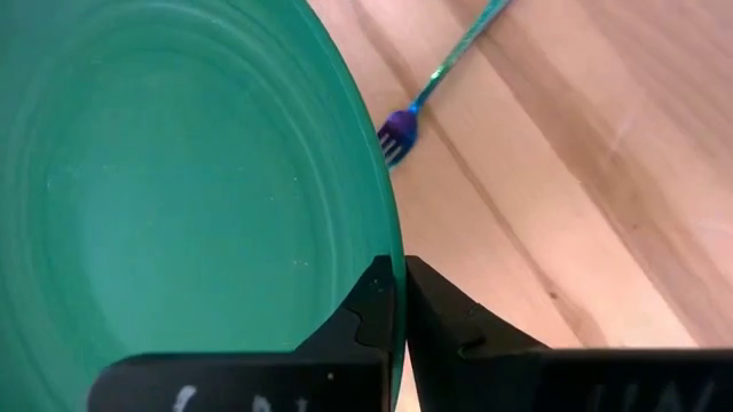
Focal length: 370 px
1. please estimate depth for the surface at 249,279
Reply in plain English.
Roughly 14.9 centimeters from the viewpoint.
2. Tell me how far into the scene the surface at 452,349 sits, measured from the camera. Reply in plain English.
6.4 centimeters.
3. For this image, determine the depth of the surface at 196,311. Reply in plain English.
The depth is 15.8 centimeters.
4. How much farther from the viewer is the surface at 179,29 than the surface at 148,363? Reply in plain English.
10.2 centimeters farther.
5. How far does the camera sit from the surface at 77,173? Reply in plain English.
I'd say 16.5 centimeters.
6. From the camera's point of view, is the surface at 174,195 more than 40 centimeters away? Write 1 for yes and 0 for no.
0
